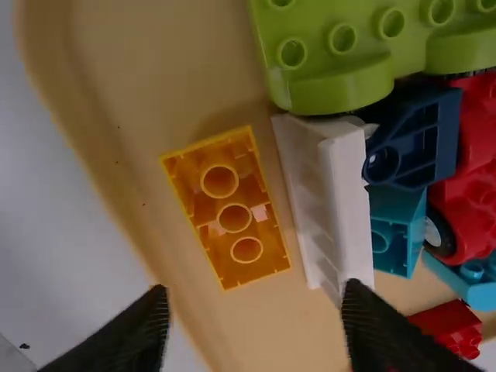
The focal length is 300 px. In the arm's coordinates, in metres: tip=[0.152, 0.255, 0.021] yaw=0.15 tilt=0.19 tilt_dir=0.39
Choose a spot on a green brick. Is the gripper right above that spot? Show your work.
Green brick: at (333, 54)
Spot straight below the gripper: (241, 242)
Offset right in the image ≈ 0.030 m
Offset up in the image ≈ 0.070 m
Image right, in the arm's axes = (cos(yaw), sin(yaw)) = (cos(0.15), sin(0.15)) = (0.989, 0.149)
Image up, in the arm's axes = (-sin(yaw), cos(yaw)) = (-0.149, 0.989)
Move = offset right * image right + offset up * image up = 0.030 * (0.989, 0.149) + 0.070 * (-0.149, 0.989) = (0.019, 0.074) m
Goal = tip + move = (0.152, 0.255) + (0.019, 0.074) = (0.171, 0.329) m
Distance to move = sqrt(0.019^2 + 0.074^2) = 0.076 m
Lined up (within 0.02 m)? 0.076 >= 0.02, so no
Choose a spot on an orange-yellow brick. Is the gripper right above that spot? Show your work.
Orange-yellow brick: at (234, 219)
Spot straight below the gripper: (241, 242)
Offset right in the image ≈ -0.003 m
Offset up in the image ≈ 0.009 m
Image right, in the arm's axes = (cos(yaw), sin(yaw)) = (cos(0.15), sin(0.15)) = (0.989, 0.149)
Image up, in the arm's axes = (-sin(yaw), cos(yaw)) = (-0.149, 0.989)
Move = offset right * image right + offset up * image up = -0.003 * (0.989, 0.149) + 0.009 * (-0.149, 0.989) = (-0.004, 0.008) m
Goal = tip + move = (0.152, 0.255) + (-0.004, 0.008) = (0.148, 0.263) m
Distance to move = sqrt((-0.004)^2 + 0.008^2) = 0.009 m
Lined up (within 0.02 m)? 0.009 < 0.02, so yes
